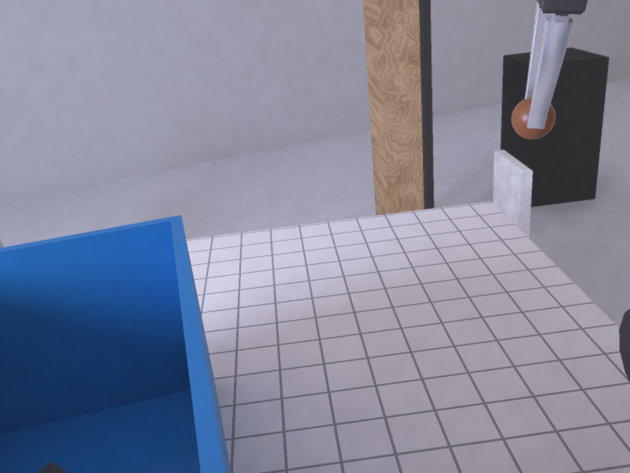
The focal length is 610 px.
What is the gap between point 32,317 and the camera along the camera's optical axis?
65.0 centimetres

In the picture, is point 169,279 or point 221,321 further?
point 221,321

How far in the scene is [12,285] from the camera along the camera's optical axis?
2.072 ft

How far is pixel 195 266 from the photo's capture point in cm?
104.8

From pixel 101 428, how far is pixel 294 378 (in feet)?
0.740

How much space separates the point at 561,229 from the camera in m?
2.550

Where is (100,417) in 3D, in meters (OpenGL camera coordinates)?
(-0.247, -0.208, -0.703)

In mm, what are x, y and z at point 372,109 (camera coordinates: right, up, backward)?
(182, 403, -1950)

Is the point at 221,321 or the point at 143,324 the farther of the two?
the point at 221,321

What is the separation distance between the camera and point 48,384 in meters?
0.684

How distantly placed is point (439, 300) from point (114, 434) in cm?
46.0

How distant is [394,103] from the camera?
1.764m

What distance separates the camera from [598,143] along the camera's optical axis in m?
2.686

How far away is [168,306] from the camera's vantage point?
2.249 feet

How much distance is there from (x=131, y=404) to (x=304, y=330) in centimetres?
24.2

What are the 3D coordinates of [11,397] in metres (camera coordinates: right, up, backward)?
(-0.337, -0.179, -0.679)

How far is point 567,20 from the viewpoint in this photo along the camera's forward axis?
52.6 cm

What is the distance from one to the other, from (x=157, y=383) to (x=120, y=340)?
0.238ft

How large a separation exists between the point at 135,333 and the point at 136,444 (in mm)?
118

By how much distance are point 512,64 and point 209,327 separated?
2.311 m
